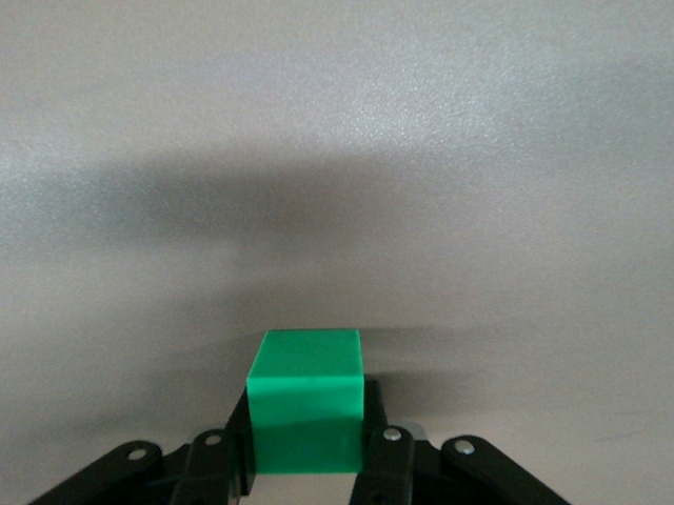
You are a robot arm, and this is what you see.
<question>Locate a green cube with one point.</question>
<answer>[305, 400]</answer>
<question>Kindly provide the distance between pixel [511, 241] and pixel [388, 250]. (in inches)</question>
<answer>1.7</answer>
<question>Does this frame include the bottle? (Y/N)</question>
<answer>N</answer>
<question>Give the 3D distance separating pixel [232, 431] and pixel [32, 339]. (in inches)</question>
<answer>3.6</answer>
